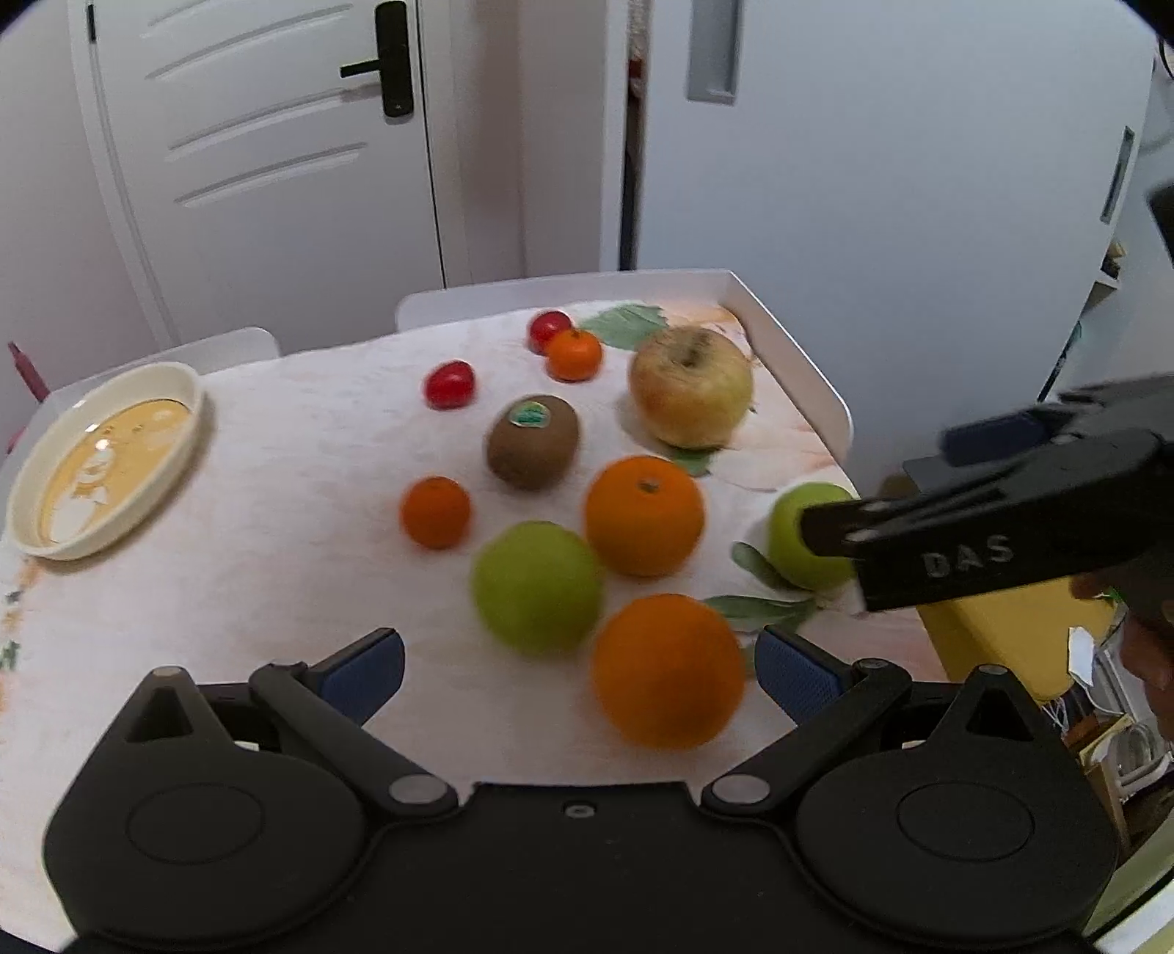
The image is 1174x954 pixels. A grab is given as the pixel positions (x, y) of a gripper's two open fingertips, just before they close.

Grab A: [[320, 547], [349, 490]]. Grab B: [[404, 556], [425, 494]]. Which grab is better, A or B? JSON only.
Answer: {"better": "B", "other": "misses"}

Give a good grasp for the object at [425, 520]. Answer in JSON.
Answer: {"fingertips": [[382, 521], [499, 506]]}

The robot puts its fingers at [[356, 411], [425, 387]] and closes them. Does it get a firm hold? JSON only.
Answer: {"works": false, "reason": "finger_hits_object"}

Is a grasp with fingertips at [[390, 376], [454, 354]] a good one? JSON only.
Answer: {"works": false, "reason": "misses"}

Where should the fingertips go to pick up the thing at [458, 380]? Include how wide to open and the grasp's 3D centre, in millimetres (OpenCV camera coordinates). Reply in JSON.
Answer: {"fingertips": [[417, 392], [488, 388]], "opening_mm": 49, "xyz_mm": [-86, -77, 353]}

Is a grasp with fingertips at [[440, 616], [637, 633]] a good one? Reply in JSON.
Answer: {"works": false, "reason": "blocked"}

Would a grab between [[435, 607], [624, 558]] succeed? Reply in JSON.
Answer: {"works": true}

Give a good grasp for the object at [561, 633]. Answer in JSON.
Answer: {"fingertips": [[446, 621], [629, 581]]}

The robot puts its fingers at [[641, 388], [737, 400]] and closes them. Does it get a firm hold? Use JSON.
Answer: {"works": false, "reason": "too_narrow"}

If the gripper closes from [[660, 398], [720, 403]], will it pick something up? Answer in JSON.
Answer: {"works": false, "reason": "too_narrow"}

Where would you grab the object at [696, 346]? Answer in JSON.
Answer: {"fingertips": [[620, 375], [759, 412]]}

